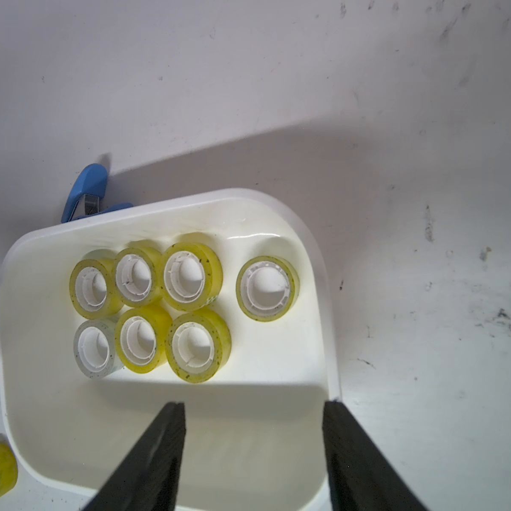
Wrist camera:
Question: Approach-axis distance from fingertips to the speckled yellow roll at (197, 343), please.
[1] 1.0 in
[2] 2.1 in
[3] 4.5 in
[4] 9.7 in
Answer: 3

Question: You're trying to reach the speckled yellow roll at (197, 343). Move left or right?
[1] left
[2] right
Answer: 1

